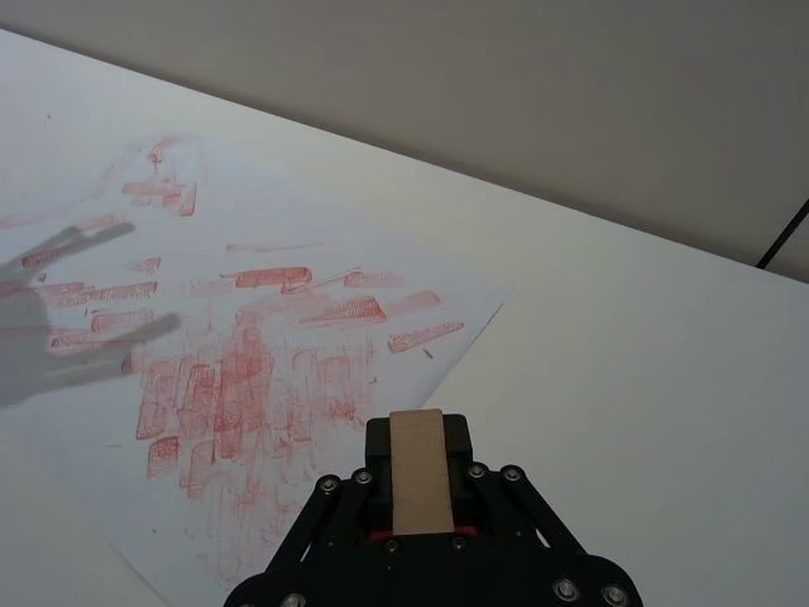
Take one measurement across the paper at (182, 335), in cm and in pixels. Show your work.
True size ≈ 20.8 cm
Edges: (54, 468), (317, 197)
Apparent size = √((317 - 54)² + (468 - 197)²) = 378 px
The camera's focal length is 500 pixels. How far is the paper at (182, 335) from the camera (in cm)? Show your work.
Depth = focal length · true size / apparent size = 500 · 20.8 / 378 = 27.5 cm
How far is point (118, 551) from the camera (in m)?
0.197
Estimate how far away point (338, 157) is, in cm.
36.4
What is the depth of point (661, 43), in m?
0.245
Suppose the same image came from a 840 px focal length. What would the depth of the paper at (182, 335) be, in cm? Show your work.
Depth = focal length · true size / apparent size = 840 · 20.8 / 378 = 46.2 cm
